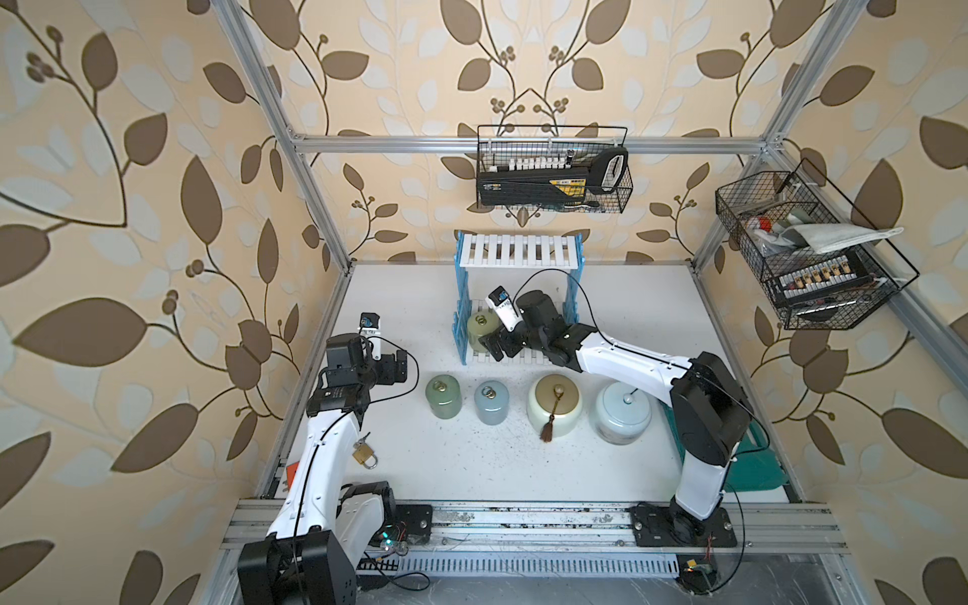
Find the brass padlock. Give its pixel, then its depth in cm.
(365, 450), 85.1 cm
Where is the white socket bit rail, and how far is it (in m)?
(515, 165), 0.845 m
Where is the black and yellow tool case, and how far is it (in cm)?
(606, 175), 88.4 cm
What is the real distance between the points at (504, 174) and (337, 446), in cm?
62.9
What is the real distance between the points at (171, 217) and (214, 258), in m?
0.094
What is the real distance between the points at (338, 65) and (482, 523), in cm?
103.1
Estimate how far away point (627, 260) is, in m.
1.259
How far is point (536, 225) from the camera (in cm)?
114.3
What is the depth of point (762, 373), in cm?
98.8
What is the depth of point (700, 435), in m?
0.483
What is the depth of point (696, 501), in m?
0.615
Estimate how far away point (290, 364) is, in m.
0.979
